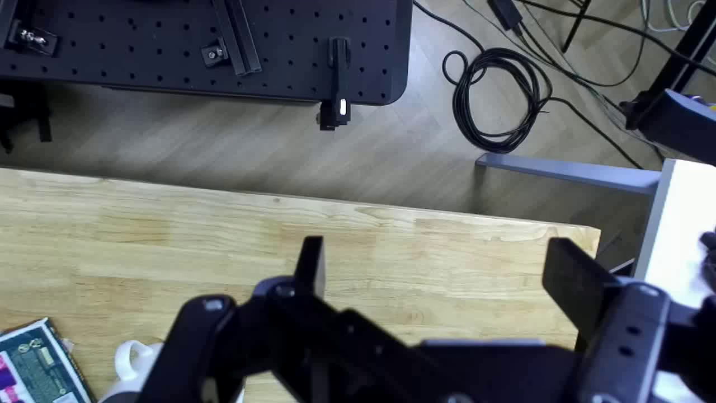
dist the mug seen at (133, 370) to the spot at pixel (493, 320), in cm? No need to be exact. 55 cm
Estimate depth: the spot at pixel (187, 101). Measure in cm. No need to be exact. 121 cm
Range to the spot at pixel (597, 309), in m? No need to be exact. 0.13 m
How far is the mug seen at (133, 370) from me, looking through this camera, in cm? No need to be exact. 52 cm
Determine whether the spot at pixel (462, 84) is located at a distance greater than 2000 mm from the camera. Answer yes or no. No
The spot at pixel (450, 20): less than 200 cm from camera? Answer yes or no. Yes
